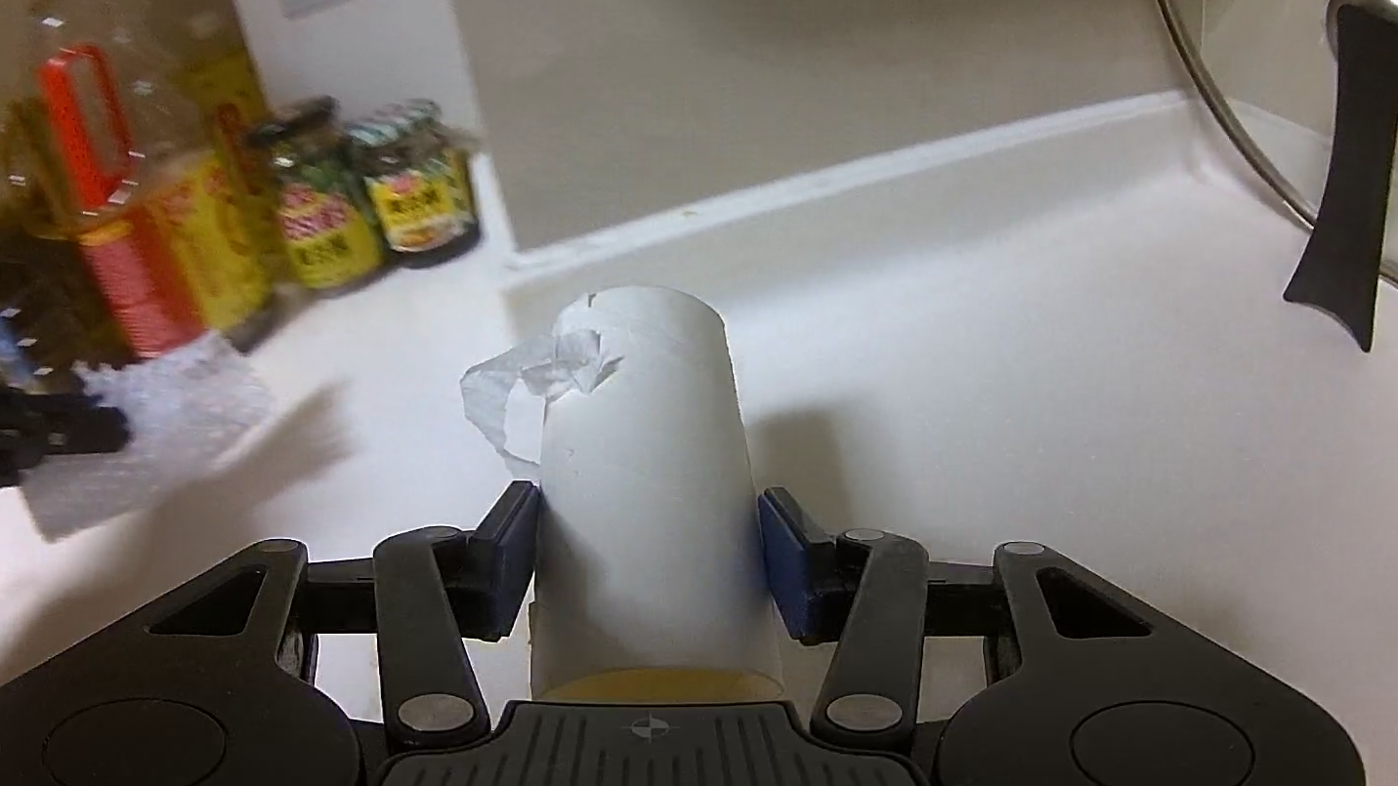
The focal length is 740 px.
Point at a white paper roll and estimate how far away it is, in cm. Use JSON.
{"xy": [648, 561], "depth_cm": 11.2}
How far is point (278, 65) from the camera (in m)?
0.45
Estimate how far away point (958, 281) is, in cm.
34.7
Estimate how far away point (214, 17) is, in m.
0.48
